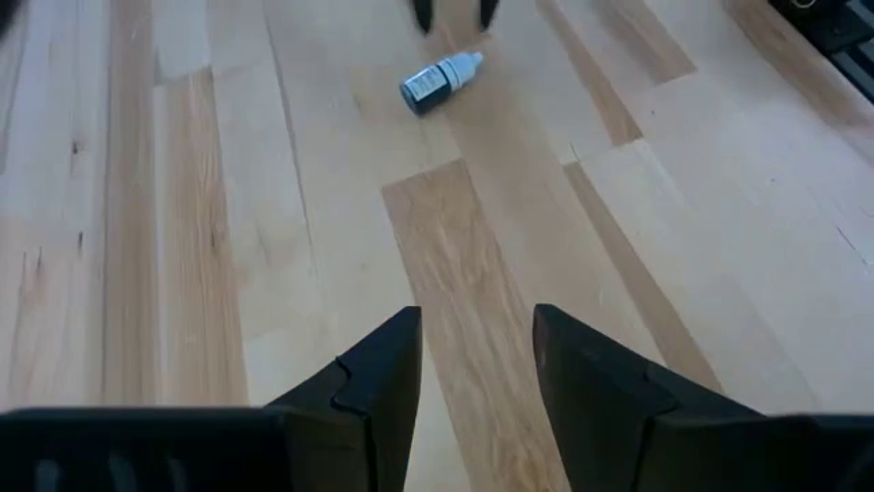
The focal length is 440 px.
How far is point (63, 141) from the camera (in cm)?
29.9
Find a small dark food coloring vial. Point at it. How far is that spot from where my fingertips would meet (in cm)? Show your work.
Where the fingertips would meet: pixel (480, 328), depth ≈ 11.0 cm
Small dark food coloring vial: pixel (429, 88), depth ≈ 23.7 cm
Forward = object depth - fingertip depth = 23.7 - 11.0 = 12.7 cm
Right of the fingertips ≈ -1.6 cm
Down from the fingertips ≈ -10.6 cm
Total distance = √(forward² + right² + down²) = √(12.7² + (-1.6)² + (-10.6)²) = 16.6 cm
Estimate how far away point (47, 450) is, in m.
0.035
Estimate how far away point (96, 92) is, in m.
0.313
